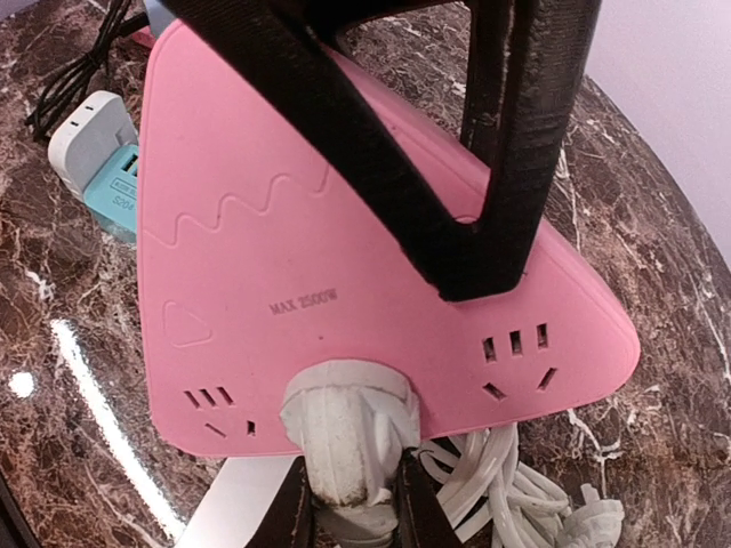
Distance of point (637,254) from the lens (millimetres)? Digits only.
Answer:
310
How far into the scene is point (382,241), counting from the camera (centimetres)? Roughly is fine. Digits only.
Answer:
7
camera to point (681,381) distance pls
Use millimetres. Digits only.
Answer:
272
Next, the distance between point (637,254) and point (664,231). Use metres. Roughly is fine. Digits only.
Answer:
0.08
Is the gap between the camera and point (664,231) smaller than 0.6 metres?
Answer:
yep
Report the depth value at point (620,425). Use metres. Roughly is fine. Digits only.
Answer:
0.24
